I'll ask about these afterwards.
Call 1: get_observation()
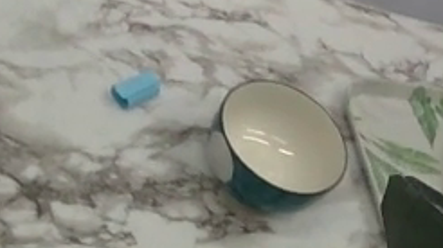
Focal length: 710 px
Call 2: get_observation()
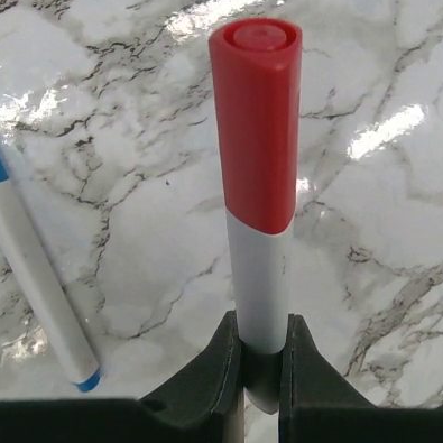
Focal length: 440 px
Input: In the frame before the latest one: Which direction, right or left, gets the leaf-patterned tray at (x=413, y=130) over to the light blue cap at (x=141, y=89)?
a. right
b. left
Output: b
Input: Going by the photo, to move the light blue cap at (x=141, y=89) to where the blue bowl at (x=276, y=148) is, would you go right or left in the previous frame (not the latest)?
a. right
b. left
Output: a
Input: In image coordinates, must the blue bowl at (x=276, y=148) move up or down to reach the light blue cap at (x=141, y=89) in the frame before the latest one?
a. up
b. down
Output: a
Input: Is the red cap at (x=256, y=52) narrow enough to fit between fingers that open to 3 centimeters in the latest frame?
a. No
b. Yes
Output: b
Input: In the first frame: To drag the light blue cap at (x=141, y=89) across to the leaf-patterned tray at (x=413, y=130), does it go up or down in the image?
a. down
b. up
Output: a
